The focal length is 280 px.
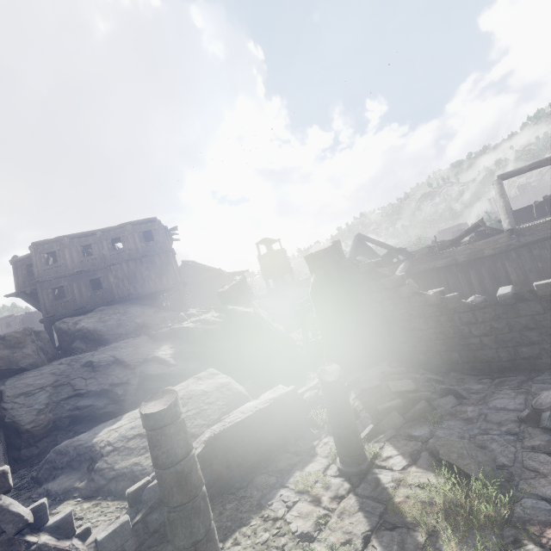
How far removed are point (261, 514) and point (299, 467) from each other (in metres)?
1.43

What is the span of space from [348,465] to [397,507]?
138cm

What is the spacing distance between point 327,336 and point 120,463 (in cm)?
764

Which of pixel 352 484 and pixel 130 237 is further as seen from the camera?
pixel 130 237

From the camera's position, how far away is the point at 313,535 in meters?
4.81

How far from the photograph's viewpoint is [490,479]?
4.67m

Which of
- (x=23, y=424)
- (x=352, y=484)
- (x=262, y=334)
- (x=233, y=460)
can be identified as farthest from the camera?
(x=262, y=334)

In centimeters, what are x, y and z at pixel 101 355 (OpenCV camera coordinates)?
(-861, 393, 1360)

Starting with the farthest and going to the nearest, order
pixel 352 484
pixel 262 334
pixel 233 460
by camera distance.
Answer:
pixel 262 334
pixel 233 460
pixel 352 484

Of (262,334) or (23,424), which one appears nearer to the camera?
(23,424)

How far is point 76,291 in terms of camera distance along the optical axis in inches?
799

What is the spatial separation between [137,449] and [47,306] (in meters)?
17.0

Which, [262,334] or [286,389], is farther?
[262,334]

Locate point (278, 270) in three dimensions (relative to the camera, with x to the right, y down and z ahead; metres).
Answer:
(0.48, -0.75, 43.47)

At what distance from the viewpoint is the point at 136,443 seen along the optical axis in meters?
8.25

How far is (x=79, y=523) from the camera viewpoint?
20.3 ft

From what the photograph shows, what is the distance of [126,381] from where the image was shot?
12531 millimetres

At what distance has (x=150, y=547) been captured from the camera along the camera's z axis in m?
5.39

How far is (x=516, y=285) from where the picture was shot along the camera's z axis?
12.4 meters

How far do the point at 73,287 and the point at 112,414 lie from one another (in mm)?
12776

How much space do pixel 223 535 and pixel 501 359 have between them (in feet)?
28.6

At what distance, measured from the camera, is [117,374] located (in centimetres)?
1273

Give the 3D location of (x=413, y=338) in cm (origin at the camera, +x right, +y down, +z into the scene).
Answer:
(496, 227, 990)
